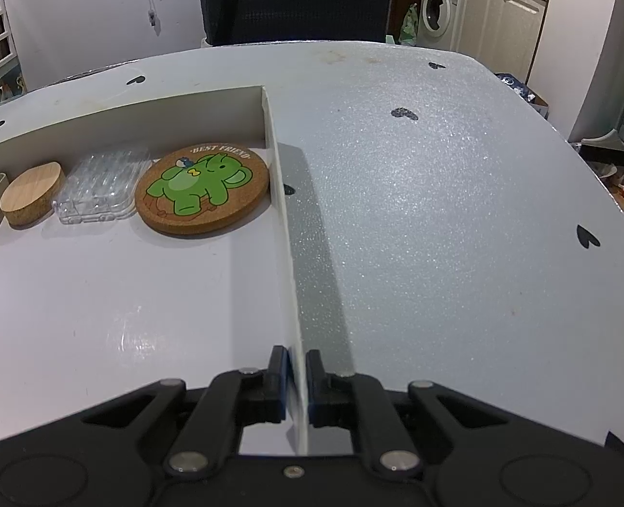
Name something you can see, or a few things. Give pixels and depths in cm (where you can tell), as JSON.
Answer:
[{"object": "elephant coaster", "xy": [202, 190], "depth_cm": 23.4}, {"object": "wooden lid", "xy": [32, 193], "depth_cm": 22.7}, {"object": "clear box", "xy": [107, 188]}]

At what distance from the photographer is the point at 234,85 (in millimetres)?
377

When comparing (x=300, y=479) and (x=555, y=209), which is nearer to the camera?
(x=300, y=479)

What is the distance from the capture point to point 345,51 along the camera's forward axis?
46.2cm

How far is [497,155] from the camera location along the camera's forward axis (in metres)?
0.300

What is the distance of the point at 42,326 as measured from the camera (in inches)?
6.70

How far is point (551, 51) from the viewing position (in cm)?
122.1

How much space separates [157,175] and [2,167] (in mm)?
187

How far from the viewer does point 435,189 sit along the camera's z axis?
10.17 inches

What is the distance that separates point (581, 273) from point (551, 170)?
0.439 ft

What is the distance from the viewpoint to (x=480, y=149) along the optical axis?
30.2 cm

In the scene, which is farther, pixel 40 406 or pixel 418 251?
pixel 418 251

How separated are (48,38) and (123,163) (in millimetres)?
1128

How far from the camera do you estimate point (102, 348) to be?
165 mm

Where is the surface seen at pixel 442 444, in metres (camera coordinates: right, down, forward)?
(0.027, 0.038, 0.062)

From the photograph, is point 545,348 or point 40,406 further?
point 545,348

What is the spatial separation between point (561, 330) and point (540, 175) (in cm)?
17.1

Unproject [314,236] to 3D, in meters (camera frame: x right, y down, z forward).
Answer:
(0.002, -0.011, 0.223)
